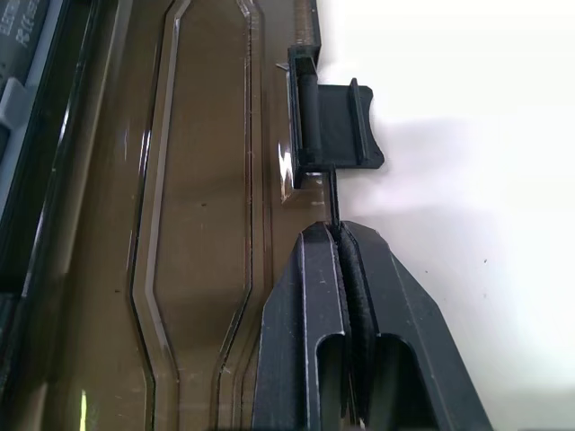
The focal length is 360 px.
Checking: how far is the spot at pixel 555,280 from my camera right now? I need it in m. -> 0.097 meters
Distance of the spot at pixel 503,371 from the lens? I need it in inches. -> 3.5 inches
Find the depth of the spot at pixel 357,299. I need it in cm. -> 6.7 centimeters
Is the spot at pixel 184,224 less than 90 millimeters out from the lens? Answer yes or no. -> No
